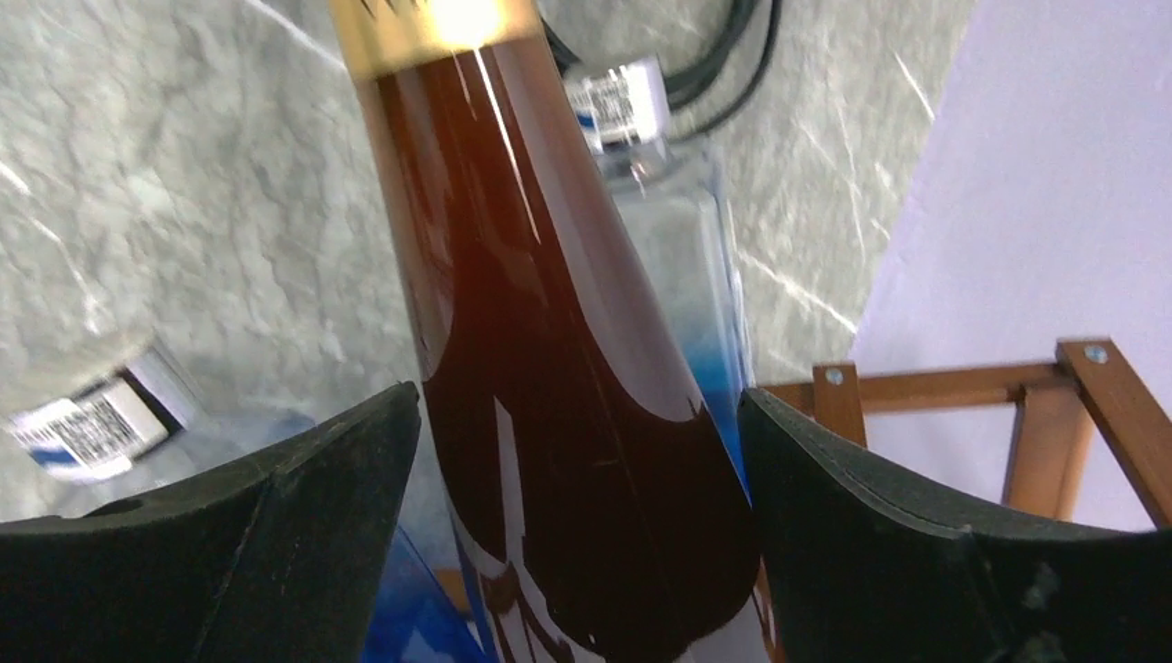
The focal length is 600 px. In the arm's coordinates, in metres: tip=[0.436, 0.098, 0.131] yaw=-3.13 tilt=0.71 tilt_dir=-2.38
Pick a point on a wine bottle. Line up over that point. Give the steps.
Wine bottle: pixel (600, 504)
Spot straight below the gripper: (573, 403)
Gap right in the image: about -0.019 m (measured parallel to the ground, though from here the point appears right of the landing spot)
Gap up in the image: about 0.007 m (measured parallel to the ground, though from here the point appears below the landing spot)
Image right, in the arm's axes = (cos(yaw), sin(yaw)) = (cos(-3.13), sin(-3.13)) = (-1.000, -0.012)
Image up, in the arm's axes = (-sin(yaw), cos(yaw)) = (0.012, -1.000)
Move = gap right * image right + gap up * image up = -0.019 * (-1.000, -0.012) + 0.007 * (0.012, -1.000) = (0.019, -0.007) m
Target = tip + move = (0.436, 0.098) + (0.019, -0.007) = (0.455, 0.091) m
Length of the move = sqrt(0.019^2 + (-0.007)^2) = 0.02025 m
Lined up to begin with (within 0.02 m)? 0.02025 >= 0.02, so no
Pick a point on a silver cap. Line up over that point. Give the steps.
Silver cap: pixel (617, 93)
Spot straight below the gripper: (573, 403)
Gap right in the image: about 0.038 m
Gap up in the image: about 0.071 m
Image right, in the arm's axes = (cos(yaw), sin(yaw)) = (cos(-3.13), sin(-3.13)) = (-1.000, -0.012)
Image up, in the arm's axes = (-sin(yaw), cos(yaw)) = (0.012, -1.000)
Move = gap right * image right + gap up * image up = 0.038 * (-1.000, -0.012) + 0.071 * (0.012, -1.000) = (-0.037, -0.071) m
Target = tip + move = (0.436, 0.098) + (-0.037, -0.071) = (0.399, 0.027) m
Length of the move = sqrt((-0.037)^2 + (-0.071)^2) = 0.080 m
Lined up to begin with (within 0.02 m)? 0.080 >= 0.02, so no
